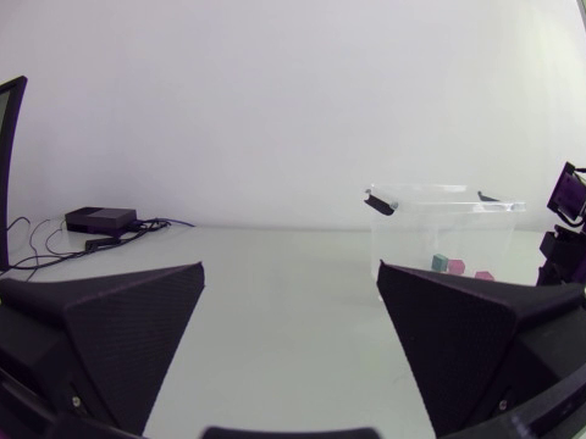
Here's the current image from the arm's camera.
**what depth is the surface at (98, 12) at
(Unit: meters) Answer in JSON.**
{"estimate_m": 0.622}

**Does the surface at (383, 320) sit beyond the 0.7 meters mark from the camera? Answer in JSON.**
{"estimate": false}

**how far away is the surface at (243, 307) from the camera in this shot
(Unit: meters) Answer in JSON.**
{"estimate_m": 0.422}

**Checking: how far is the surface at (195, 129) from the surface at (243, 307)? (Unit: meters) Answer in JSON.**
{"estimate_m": 0.564}

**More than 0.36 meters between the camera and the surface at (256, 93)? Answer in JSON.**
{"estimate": true}

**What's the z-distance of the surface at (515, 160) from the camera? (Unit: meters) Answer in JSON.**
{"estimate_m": 0.738}

